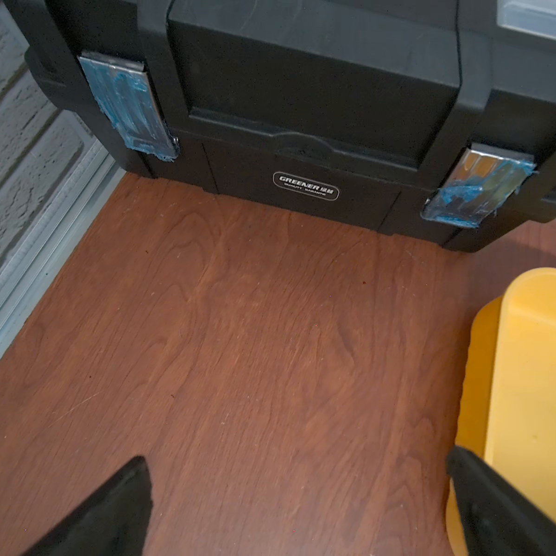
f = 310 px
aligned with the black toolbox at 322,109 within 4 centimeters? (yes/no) no
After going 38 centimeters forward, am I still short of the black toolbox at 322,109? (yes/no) no
